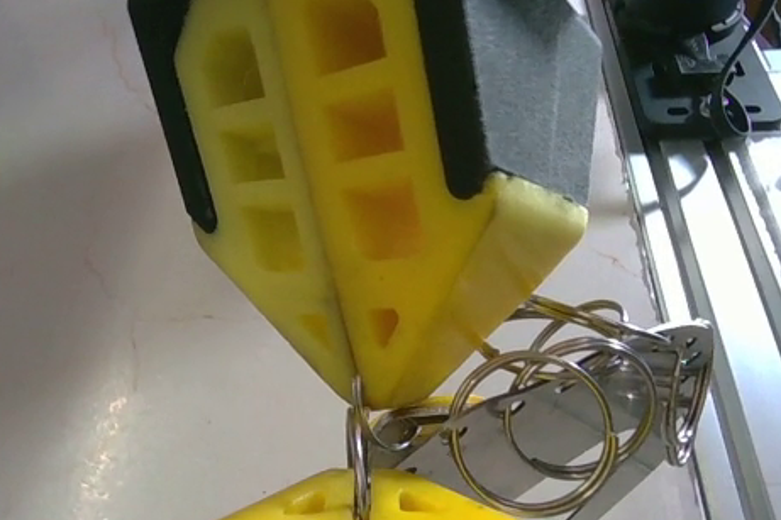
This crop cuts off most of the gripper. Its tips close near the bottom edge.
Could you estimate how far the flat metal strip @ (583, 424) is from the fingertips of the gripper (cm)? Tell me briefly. It measures 5 centimetres.
